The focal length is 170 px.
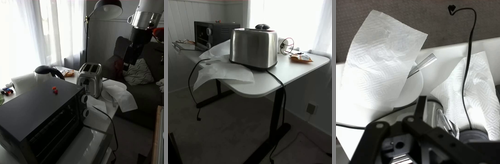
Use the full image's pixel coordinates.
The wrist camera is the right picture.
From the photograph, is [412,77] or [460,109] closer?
[412,77]

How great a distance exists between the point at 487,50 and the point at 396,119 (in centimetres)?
31.1

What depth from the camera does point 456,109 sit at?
0.51 m

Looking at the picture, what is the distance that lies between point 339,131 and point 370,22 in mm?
390

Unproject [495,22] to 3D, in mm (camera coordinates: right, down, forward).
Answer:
(523, -404, 1121)

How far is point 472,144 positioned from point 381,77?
373 mm

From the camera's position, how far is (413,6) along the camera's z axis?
1.14 meters

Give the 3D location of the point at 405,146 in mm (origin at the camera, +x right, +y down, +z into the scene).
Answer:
(-8, 43, 118)

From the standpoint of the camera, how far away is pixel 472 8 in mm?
1101

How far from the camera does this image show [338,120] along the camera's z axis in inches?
22.98

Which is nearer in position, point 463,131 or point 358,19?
point 463,131

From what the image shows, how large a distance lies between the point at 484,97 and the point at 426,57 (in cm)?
18.4

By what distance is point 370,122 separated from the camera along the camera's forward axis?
0.57 m

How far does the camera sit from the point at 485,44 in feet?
1.41

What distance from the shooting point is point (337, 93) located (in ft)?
1.76

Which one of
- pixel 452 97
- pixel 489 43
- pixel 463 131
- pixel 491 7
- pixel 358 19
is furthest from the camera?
pixel 358 19

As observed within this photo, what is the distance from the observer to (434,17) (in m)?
1.15
